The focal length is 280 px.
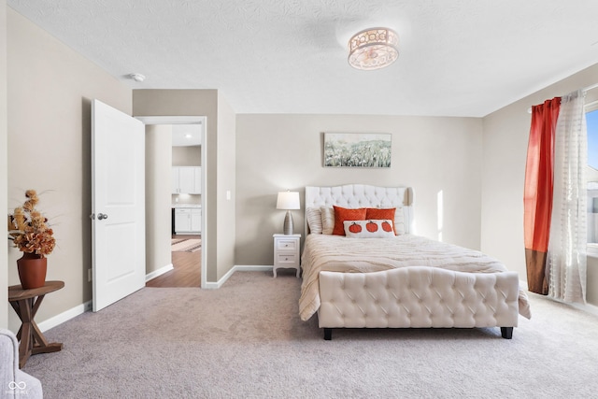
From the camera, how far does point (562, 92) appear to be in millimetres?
3055

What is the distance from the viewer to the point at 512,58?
262 centimetres

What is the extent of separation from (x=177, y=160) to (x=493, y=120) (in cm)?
754

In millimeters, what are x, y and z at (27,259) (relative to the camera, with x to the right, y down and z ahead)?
(-1857, 409, 1940)

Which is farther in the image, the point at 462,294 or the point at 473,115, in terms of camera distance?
the point at 473,115

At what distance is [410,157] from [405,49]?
221 cm

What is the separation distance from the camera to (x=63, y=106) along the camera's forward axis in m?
2.47

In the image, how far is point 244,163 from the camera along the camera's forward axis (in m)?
4.43

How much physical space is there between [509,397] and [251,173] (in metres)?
3.75

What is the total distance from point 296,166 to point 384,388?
327 cm

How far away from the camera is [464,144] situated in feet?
14.6

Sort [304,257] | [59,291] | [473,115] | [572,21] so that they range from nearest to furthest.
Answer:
1. [572,21]
2. [59,291]
3. [304,257]
4. [473,115]

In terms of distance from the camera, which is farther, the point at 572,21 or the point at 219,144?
the point at 219,144

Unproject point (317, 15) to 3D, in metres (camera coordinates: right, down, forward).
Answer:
(0.13, -1.31, 2.02)

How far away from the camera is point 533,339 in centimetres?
221

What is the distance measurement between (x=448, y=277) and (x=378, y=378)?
948 mm

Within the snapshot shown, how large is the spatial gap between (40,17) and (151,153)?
2.03 metres

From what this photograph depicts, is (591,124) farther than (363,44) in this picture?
Yes

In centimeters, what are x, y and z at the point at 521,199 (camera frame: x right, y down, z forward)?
(287, 0, 366)

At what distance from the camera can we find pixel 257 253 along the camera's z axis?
4.43 meters

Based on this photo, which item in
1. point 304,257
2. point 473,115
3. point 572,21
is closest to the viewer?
point 572,21

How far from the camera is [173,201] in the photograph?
8.44 m

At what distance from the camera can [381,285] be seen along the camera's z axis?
2.17 meters
